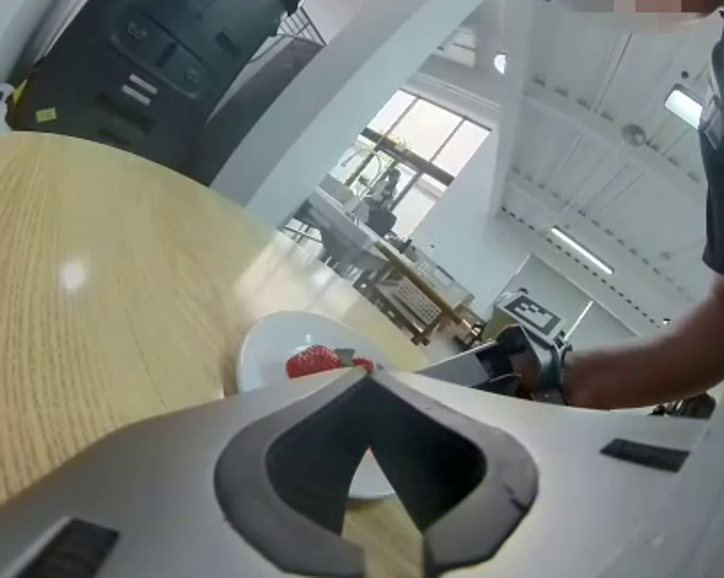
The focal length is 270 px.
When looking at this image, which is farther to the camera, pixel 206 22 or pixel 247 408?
pixel 206 22

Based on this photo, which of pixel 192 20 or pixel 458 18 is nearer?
pixel 192 20

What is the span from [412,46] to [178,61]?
714 millimetres

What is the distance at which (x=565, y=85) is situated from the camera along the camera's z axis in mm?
1324

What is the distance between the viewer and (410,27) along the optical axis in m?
0.550

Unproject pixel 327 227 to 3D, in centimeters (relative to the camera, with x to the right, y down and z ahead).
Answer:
(-11.5, -19.8, 85.6)

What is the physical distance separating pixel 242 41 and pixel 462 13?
78.1 cm

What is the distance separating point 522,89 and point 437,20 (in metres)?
1.538

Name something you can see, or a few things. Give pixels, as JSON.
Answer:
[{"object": "plate", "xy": [275, 355]}]

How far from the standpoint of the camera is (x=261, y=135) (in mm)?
692

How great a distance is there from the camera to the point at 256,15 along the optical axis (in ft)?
1.710

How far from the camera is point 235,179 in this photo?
72.0 centimetres

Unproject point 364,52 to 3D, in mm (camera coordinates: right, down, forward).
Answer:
(2, -662, 572)

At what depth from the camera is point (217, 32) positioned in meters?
0.497

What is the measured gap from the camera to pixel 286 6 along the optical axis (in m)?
0.552

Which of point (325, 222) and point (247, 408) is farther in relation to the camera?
point (325, 222)

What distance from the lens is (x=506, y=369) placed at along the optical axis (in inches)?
8.08

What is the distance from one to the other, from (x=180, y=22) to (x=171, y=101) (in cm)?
23.3
